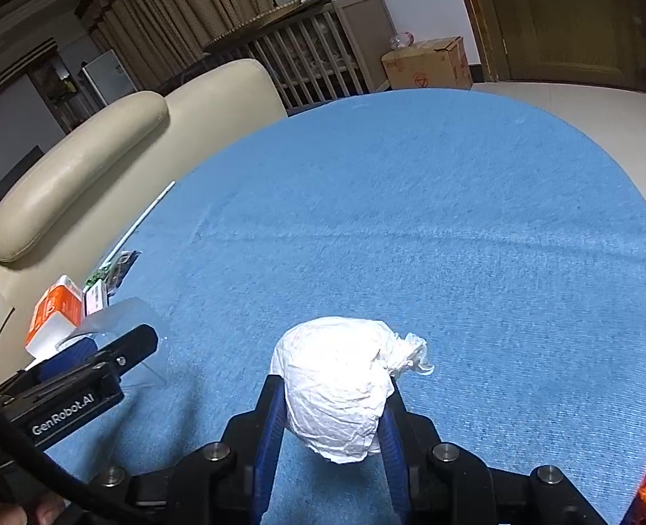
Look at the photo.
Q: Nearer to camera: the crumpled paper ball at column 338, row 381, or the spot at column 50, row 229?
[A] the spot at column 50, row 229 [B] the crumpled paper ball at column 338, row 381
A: [B] the crumpled paper ball at column 338, row 381
